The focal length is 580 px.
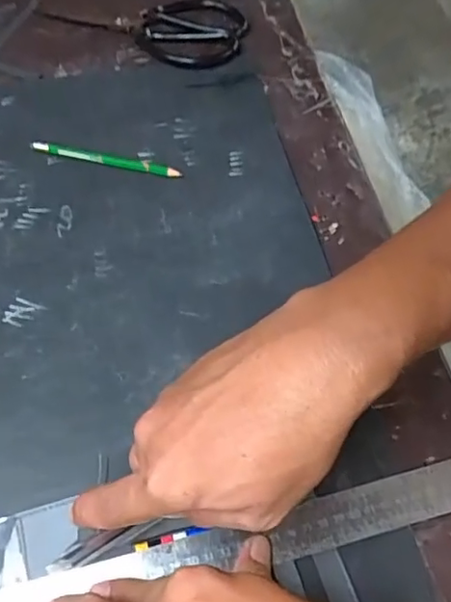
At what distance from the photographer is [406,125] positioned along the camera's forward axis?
1.717 meters

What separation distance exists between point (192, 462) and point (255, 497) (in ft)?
0.099

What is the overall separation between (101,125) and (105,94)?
4.4 cm

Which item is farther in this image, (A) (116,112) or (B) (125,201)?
(A) (116,112)

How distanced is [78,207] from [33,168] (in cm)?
6.7

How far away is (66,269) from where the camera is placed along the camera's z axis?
0.437 m

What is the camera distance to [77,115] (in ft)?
1.737

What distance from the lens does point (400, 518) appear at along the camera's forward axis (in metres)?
0.346

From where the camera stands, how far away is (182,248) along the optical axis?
1.449 feet

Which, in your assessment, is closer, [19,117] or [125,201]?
[125,201]

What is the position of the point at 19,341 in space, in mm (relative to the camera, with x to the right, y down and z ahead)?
(-147, 29, 403)

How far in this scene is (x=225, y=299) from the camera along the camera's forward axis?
42.2 centimetres

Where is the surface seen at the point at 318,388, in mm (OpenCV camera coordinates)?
(37, 35, 237)

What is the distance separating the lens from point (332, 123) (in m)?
0.528

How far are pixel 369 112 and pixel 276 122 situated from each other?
1.047m

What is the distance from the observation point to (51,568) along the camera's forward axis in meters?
0.322

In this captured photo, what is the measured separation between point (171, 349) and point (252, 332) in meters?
0.146

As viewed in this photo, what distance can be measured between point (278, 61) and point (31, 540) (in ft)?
1.597

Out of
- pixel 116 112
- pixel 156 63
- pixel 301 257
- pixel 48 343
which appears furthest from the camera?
pixel 156 63

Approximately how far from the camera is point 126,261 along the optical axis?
437 mm

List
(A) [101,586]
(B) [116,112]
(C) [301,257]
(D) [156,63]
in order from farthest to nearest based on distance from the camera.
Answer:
(D) [156,63]
(B) [116,112]
(C) [301,257]
(A) [101,586]

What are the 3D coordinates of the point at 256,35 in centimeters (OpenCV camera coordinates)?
(3.2, -28.1, 61.6)

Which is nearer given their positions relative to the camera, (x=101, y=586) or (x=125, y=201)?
(x=101, y=586)
